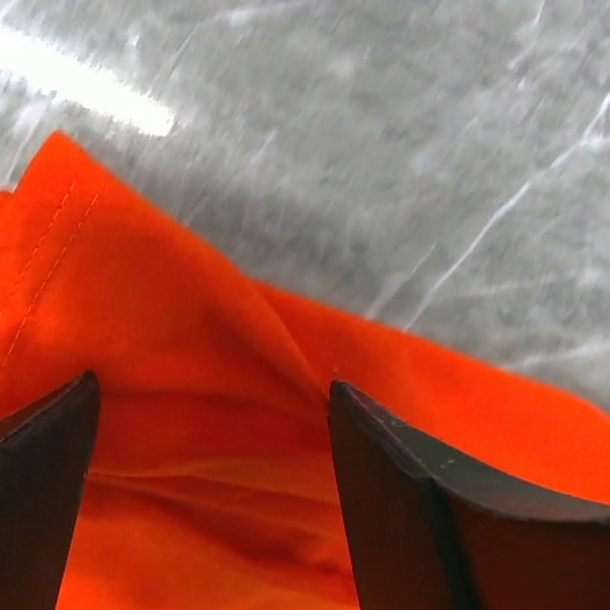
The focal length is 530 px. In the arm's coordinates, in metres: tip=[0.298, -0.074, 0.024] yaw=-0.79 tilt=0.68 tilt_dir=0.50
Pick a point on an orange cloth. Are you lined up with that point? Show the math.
Orange cloth: pixel (208, 447)
Where the gripper would land if lowered straight down: (203, 373)
Offset right in the image ~ 0.001 m
Offset up in the image ~ -0.025 m
Image right, in the arm's axes = (cos(yaw), sin(yaw)) = (cos(-0.79), sin(-0.79)) = (0.704, -0.710)
Image up, in the arm's axes = (-sin(yaw), cos(yaw)) = (0.710, 0.704)
Move = offset right * image right + offset up * image up = 0.001 * (0.704, -0.710) + (-0.025) * (0.710, 0.704) = (-0.017, -0.018) m
Target = tip + move = (0.298, -0.074) + (-0.017, -0.018) = (0.281, -0.092) m
Length of the move = sqrt((-0.017)**2 + (-0.018)**2) = 0.025 m
Lined up (within 0.02 m)? 0.025 >= 0.02, so no
